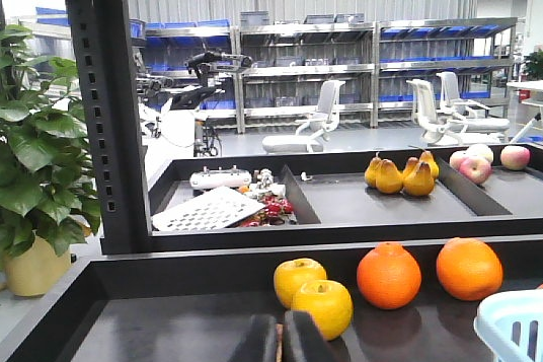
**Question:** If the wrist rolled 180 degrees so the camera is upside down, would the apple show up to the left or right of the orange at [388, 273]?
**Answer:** Left

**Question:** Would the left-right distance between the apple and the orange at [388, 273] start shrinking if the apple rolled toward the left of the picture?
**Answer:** Yes

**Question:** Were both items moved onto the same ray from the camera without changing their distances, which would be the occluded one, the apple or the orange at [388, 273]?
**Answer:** The apple

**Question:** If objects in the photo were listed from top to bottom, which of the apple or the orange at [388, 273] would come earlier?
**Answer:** The apple

